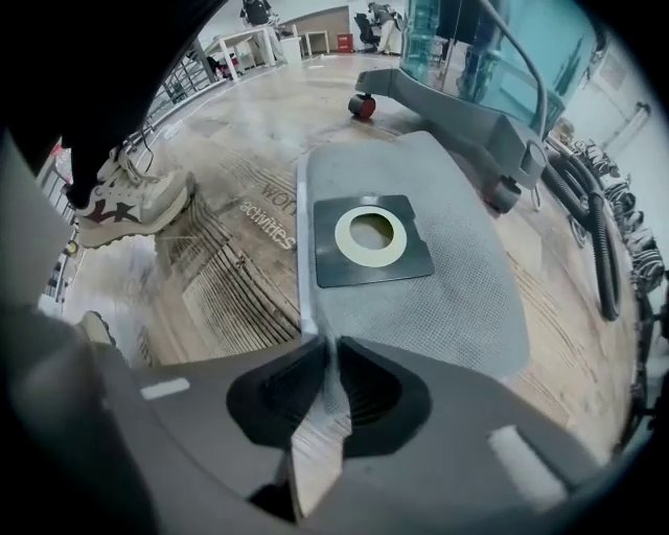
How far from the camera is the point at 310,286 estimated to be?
138 millimetres

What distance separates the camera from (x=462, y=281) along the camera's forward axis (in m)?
0.13

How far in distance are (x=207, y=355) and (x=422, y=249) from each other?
0.24 metres

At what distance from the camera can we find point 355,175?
6.37 inches

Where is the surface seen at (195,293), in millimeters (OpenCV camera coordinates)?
(-158, 36, 145)

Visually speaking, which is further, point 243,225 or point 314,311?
point 243,225

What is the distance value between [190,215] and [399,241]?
0.29 metres

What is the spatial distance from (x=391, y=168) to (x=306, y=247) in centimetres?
13.1

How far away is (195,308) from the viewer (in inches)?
5.45

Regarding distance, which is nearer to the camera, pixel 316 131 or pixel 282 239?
pixel 282 239

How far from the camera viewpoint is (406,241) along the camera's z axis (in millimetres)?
139

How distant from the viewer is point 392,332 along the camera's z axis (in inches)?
4.79

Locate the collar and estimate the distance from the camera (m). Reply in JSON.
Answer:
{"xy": [372, 238], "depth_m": 0.144}

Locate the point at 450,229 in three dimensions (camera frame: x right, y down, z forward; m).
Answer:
(0.118, -0.034, 0.139)

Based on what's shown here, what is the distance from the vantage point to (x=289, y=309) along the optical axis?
0.13 metres

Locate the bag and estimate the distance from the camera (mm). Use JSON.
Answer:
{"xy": [459, 282], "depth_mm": 127}

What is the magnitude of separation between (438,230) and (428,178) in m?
0.07

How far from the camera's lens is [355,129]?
219 millimetres

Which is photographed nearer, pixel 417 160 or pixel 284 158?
pixel 417 160
